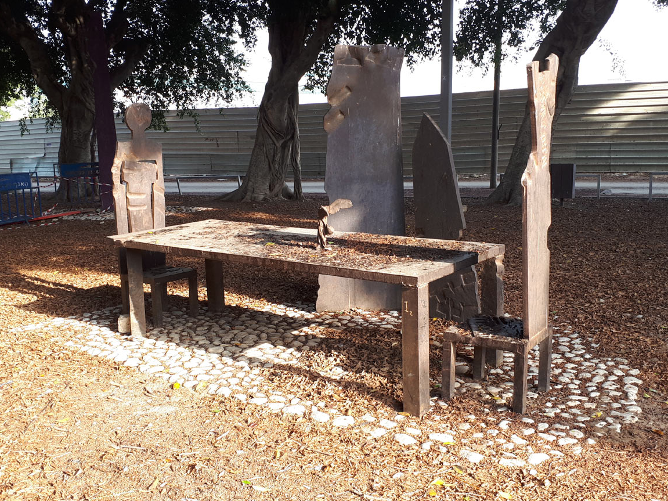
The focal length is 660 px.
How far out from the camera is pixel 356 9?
470 inches

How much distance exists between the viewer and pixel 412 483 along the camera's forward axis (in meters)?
2.86

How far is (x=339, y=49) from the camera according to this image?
17.4 feet

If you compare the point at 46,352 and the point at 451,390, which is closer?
the point at 451,390

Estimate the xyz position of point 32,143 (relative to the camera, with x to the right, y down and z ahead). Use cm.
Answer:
(-1111, -395, 2417)

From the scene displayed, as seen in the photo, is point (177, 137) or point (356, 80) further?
point (177, 137)

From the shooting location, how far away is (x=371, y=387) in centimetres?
393

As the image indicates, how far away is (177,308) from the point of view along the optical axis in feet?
19.2

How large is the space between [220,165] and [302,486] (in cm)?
1963

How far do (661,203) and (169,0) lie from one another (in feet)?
32.5

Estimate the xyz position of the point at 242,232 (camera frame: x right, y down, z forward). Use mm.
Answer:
(-713, -140, 5146)

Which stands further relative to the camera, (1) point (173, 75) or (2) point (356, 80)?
(1) point (173, 75)

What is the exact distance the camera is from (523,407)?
353cm

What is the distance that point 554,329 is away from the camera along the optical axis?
4.93 metres

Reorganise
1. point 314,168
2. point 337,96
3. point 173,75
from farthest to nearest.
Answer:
point 314,168 → point 173,75 → point 337,96

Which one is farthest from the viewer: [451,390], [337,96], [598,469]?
[337,96]

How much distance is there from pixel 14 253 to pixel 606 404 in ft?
24.3

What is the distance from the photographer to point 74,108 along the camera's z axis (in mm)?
13647

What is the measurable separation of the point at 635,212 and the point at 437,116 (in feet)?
26.5

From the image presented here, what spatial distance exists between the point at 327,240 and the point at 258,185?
9013 millimetres

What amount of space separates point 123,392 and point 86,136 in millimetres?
11170

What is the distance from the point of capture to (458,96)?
60.2ft

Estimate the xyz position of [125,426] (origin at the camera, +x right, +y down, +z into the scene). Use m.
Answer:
(-1.09, 0.92, 3.47)
